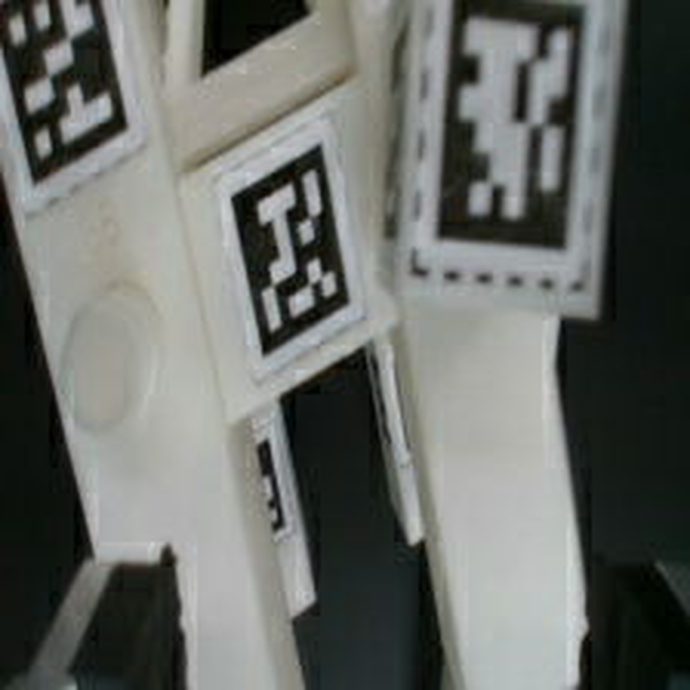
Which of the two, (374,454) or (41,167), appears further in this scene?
(374,454)

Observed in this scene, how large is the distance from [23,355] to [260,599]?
139mm

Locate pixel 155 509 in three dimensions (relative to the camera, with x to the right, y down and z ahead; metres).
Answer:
(-0.043, 0.021, 0.108)

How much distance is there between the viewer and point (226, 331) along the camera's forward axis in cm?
10.8

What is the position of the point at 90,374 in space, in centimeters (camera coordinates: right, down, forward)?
(-4.9, 0.4, 9.2)

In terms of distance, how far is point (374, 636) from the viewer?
21.9 cm

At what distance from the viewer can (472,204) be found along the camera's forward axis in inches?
2.97

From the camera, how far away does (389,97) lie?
3.93 inches

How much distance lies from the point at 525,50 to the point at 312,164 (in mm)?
48

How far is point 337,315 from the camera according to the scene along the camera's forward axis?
110 millimetres

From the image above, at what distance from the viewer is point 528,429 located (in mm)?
115

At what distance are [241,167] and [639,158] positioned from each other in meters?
0.182

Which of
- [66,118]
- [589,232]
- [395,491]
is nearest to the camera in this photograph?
[589,232]

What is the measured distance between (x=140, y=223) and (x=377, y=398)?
0.122m

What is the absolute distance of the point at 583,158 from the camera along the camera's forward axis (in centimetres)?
7.6

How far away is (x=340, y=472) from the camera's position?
0.211 meters

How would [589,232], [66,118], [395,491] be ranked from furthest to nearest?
[395,491] > [66,118] > [589,232]

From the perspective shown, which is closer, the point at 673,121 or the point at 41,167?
the point at 41,167

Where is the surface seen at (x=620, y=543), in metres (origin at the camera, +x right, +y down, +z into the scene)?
(0.125, 0.053, 0.225)

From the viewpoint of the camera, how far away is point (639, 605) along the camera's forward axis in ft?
0.232

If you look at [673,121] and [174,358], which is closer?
[174,358]

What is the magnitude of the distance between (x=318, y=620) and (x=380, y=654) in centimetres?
3.0

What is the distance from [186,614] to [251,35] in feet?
0.425
